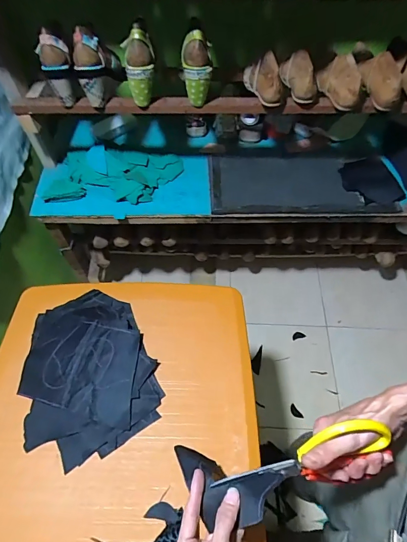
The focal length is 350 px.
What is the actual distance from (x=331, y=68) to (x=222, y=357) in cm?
75.1

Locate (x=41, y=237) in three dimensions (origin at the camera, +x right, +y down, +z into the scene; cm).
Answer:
(-53.3, -10.9, 113.7)

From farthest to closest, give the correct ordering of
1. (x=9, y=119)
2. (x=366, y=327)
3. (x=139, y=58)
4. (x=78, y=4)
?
(x=366, y=327) > (x=9, y=119) > (x=139, y=58) > (x=78, y=4)

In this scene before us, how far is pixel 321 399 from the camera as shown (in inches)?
52.44

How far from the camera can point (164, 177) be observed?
104.6 centimetres

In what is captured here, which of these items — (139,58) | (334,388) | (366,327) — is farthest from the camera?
(366,327)

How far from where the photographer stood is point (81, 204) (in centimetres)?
100.7

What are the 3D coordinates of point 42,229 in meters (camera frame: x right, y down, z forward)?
(-0.527, -0.134, 1.132)

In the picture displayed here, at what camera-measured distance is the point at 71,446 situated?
22.52 inches

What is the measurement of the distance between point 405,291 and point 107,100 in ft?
4.935

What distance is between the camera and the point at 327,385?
1.360 metres

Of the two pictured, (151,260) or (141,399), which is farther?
(151,260)

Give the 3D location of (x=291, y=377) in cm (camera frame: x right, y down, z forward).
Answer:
(34.9, 42.1, 137.4)

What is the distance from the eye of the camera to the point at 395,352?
143.9 centimetres

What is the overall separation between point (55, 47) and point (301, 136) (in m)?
0.791

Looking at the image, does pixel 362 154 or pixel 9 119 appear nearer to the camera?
pixel 9 119

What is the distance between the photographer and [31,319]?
703mm

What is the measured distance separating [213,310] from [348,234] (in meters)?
0.726

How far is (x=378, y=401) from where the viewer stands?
0.412 meters

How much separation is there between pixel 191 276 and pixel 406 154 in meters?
0.961

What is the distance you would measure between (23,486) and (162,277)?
1.092 m

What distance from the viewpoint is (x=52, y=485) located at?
0.549m

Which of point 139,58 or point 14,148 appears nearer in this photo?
point 139,58
